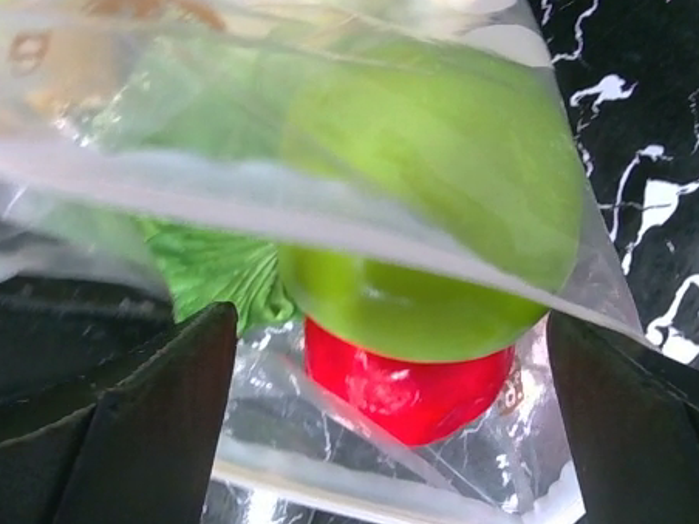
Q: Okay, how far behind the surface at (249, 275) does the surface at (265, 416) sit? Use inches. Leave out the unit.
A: 4.2
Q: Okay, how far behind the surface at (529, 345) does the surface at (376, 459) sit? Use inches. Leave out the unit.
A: 1.6
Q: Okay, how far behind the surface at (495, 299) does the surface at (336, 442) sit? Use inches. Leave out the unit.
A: 6.2
